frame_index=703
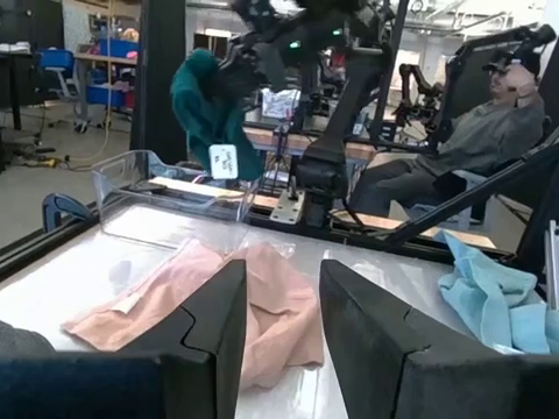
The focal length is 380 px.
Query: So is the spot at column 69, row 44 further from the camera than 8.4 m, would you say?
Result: no
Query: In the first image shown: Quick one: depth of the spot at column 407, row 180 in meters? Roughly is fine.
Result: 2.2 m
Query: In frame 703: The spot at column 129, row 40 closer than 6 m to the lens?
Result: yes
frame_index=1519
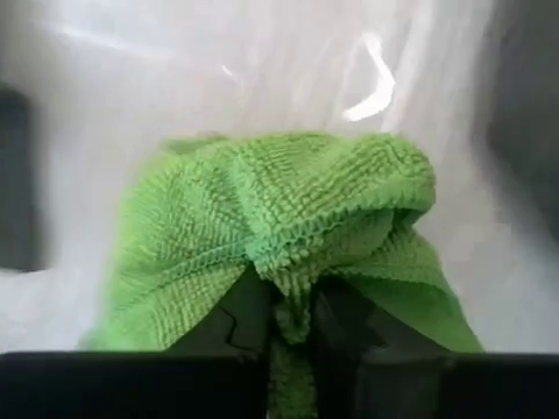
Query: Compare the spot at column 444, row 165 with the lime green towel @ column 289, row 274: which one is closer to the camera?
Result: the lime green towel @ column 289, row 274
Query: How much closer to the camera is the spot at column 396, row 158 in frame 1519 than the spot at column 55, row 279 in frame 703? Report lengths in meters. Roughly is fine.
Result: 0.4 m
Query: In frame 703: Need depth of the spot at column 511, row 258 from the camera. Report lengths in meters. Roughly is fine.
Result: 0.7 m
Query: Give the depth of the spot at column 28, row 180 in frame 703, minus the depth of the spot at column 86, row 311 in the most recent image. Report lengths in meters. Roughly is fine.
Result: 3.0 m
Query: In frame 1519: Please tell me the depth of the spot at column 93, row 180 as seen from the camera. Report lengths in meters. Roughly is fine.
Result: 0.2 m
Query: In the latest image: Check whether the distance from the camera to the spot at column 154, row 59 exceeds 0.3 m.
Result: no
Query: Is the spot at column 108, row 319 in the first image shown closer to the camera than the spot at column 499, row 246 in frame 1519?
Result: no
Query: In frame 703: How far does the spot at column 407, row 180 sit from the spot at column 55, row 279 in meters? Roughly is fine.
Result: 2.0 m
